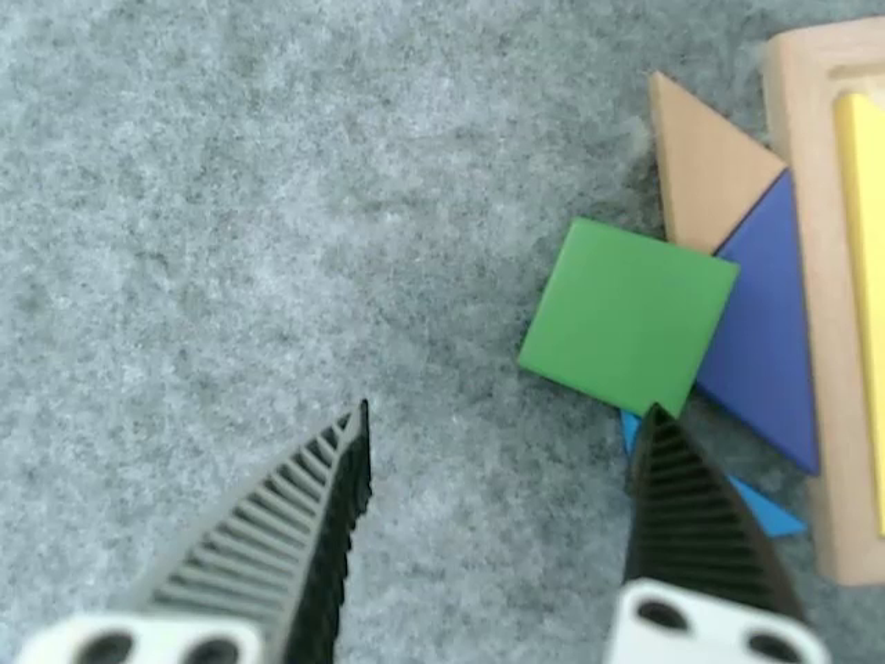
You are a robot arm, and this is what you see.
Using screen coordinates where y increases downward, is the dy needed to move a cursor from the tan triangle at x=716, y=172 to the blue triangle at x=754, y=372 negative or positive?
Positive

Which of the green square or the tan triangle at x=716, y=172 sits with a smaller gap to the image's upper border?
The tan triangle

